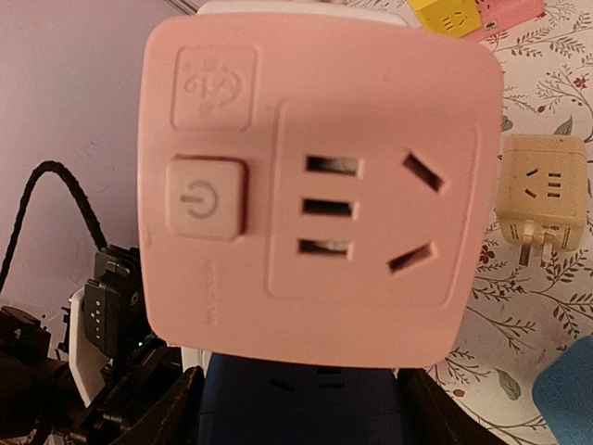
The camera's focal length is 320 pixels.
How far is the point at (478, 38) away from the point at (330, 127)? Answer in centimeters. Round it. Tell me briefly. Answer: Estimated: 34 cm.
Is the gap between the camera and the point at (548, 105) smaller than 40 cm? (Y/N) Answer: Y
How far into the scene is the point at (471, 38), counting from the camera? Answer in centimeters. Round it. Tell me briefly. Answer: 26 cm or so.
